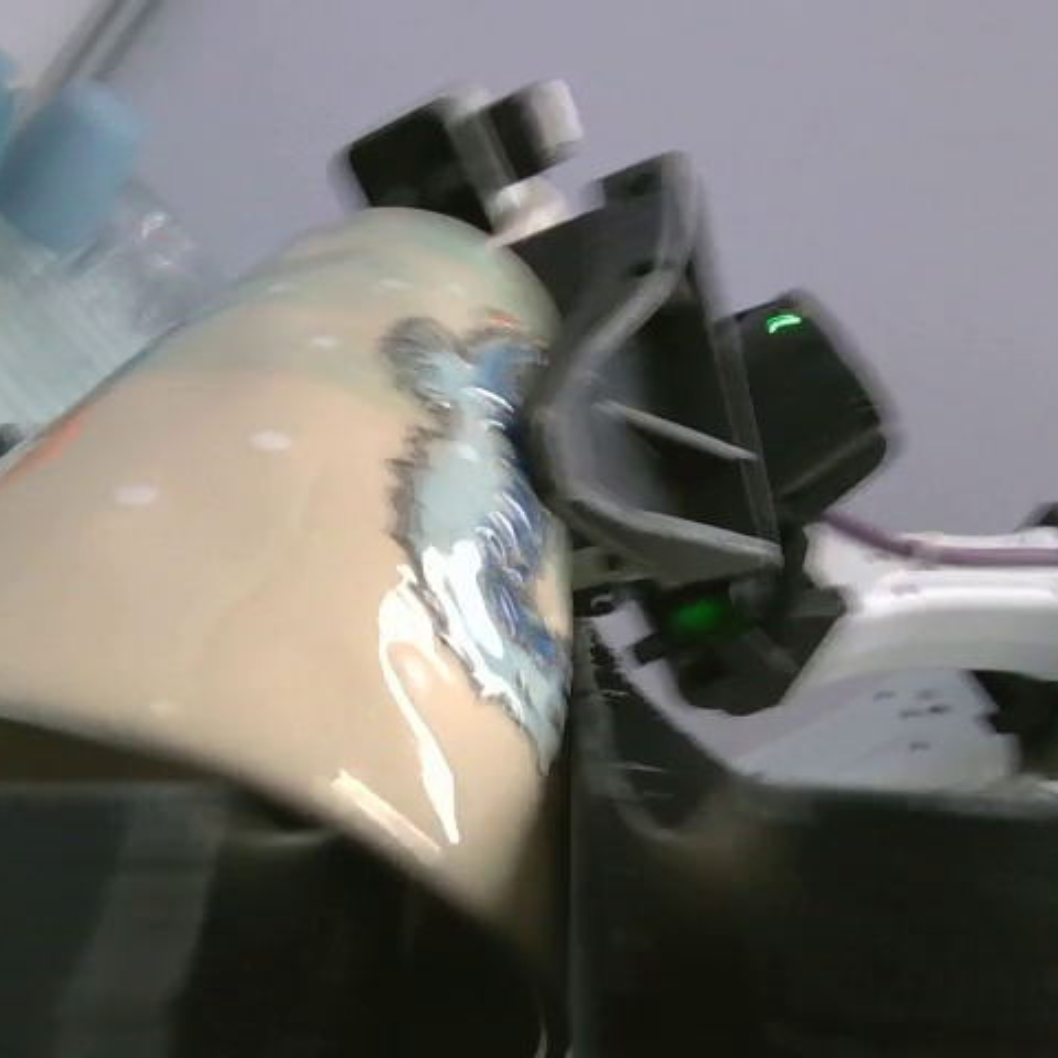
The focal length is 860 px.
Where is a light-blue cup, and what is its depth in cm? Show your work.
Location: (71, 164)
Endpoints: (22, 234), (114, 95)
Size in pixels = sqrt((114 - 22)^2 + (234 - 95)^2) = 167 px
Real size ≈ 11.6 cm
Distance = focal length * real size / size in pixels = 860 * 11.6 / 167 = 59.7 cm
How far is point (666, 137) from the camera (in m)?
0.698
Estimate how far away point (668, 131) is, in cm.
69.6
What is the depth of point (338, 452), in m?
0.103
